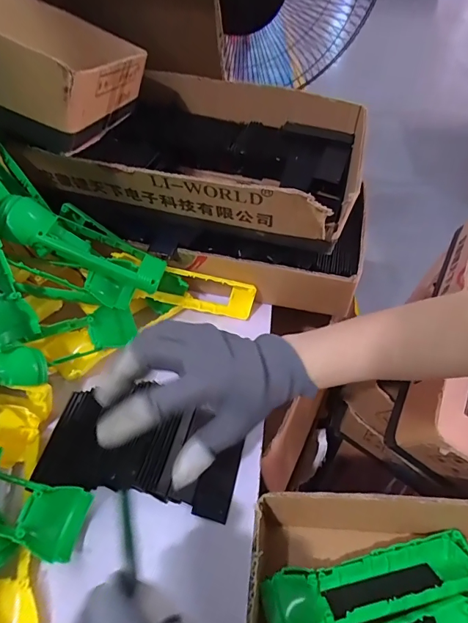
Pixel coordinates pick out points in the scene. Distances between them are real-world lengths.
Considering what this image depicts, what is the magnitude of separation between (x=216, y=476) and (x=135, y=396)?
0.441 ft

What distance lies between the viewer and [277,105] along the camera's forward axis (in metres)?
0.51

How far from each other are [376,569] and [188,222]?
14.54 inches

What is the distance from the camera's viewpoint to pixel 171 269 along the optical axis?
0.44 metres

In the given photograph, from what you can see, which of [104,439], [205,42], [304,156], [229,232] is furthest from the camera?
[205,42]

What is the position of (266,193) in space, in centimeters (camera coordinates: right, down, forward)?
(3.0, -10.9, 37.7)

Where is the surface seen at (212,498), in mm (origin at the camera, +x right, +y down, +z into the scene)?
(-18, 159, 349)

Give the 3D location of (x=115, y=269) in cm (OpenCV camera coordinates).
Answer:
(-11.8, -4.2, 40.7)

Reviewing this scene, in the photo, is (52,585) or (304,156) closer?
(52,585)

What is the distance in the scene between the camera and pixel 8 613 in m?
0.30

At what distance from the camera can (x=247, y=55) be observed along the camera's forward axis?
615 mm

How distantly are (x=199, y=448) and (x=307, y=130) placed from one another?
0.42 m

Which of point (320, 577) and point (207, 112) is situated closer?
point (320, 577)

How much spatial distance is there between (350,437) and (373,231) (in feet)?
4.58

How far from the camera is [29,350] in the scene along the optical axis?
1.219 feet

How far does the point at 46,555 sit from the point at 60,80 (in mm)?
361

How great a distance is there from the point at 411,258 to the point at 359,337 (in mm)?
1774

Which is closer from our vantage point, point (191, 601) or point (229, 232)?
point (191, 601)

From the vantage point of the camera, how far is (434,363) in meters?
0.34

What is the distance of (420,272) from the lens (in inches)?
77.83

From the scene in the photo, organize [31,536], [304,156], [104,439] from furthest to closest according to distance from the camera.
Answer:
[304,156] > [31,536] > [104,439]

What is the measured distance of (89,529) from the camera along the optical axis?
34.2 cm

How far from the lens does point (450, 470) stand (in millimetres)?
428
